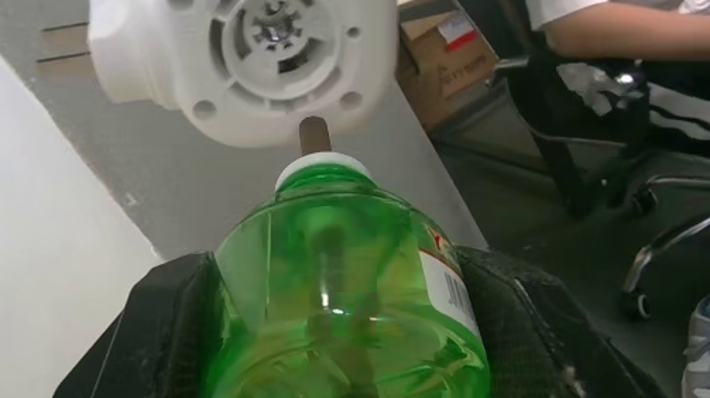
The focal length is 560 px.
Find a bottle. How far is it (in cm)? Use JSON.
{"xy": [343, 325], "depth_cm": 7.2}
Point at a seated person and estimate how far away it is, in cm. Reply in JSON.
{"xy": [626, 13], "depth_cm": 78.3}
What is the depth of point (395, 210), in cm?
8.7
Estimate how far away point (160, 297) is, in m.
0.076
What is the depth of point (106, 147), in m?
0.665
